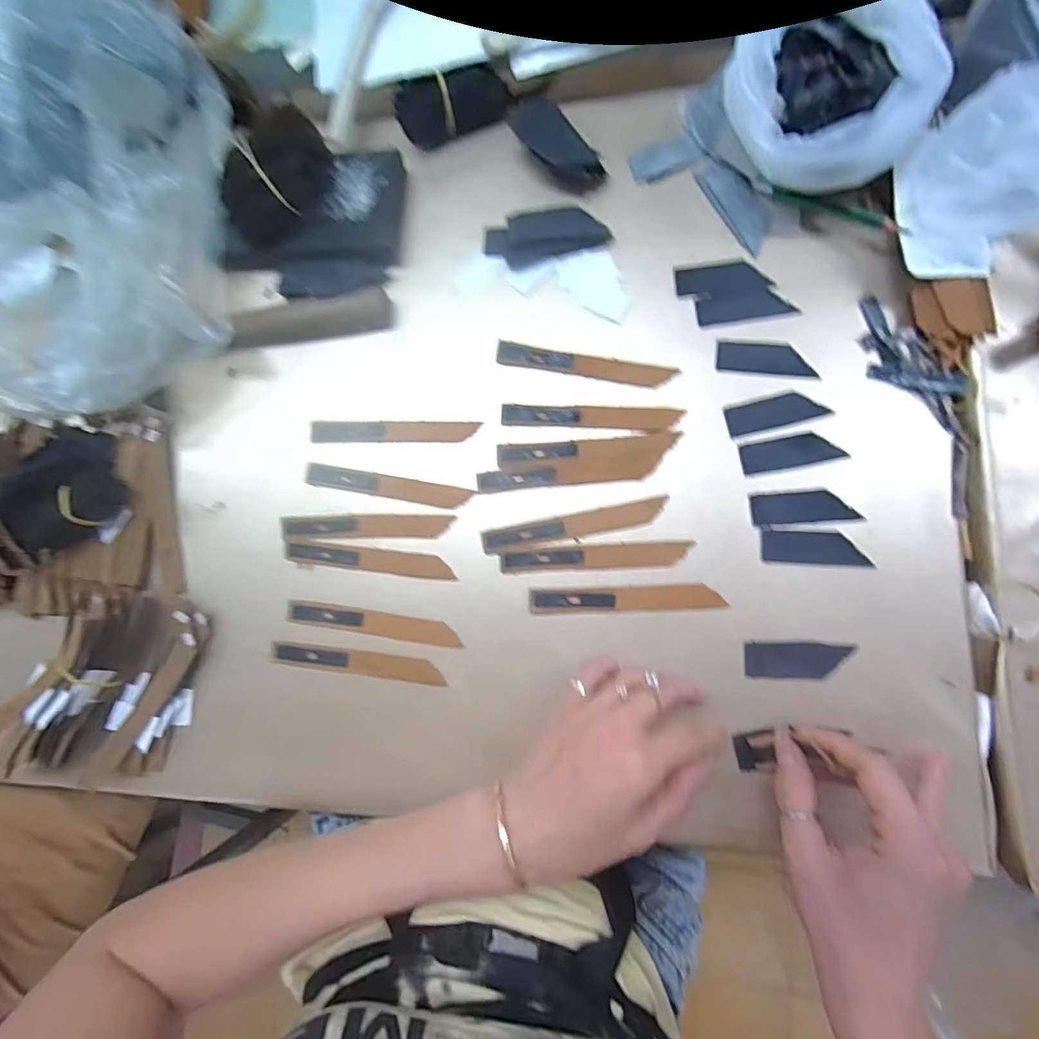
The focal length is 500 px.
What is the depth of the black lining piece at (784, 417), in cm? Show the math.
Endpoints: (728, 432), (827, 407)
Actual size ≈ 6.8 cm
Apparent size = √((827 − 728)² + (432 − 407)²) = 102 px
Depth = focal length × actual size ÷ apparent size = 500 × 6.8 ÷ 102 = 33.3 cm
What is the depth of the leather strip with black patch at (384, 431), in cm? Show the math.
Endpoints: (310, 432), (476, 432)
Actual size ≈ 12.1 cm
Apparent size = 476 − 310 = 166 px
Depth = focal length × actual size ÷ apparent size = 500 × 12.1 ÷ 166 = 36.4 cm
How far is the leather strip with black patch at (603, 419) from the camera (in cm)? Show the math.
Endpoints: (501, 414), (679, 421)
Actual size ≈ 12.4 cm
Apparent size = √((679 − 501)² + (421 − 414)²) = 178 px
Depth = focal length × actual size ÷ apparent size = 500 × 12.4 ÷ 178 = 34.8 cm
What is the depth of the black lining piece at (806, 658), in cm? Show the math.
Endpoints: (743, 651), (855, 651)
Actual size ≈ 7.1 cm
Apparent size = 855 − 743 = 112 px
Depth = focal length × actual size ÷ apparent size = 500 × 7.1 ÷ 112 = 31.7 cm
